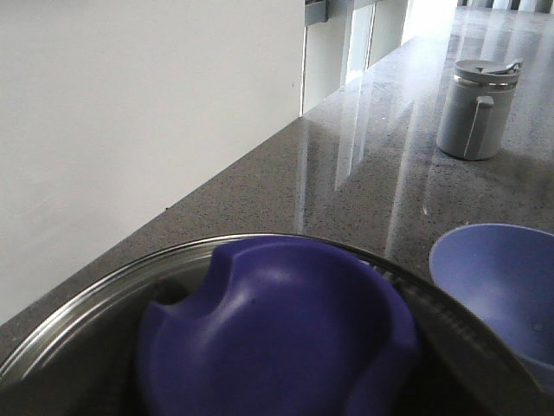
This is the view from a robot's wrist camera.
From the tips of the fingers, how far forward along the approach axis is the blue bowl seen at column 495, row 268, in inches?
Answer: About 9.4 inches, forward only.
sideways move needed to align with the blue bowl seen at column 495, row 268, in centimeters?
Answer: That's 20.0 centimeters right.
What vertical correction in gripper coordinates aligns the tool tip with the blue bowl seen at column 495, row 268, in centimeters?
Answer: Move 12.9 centimeters down.
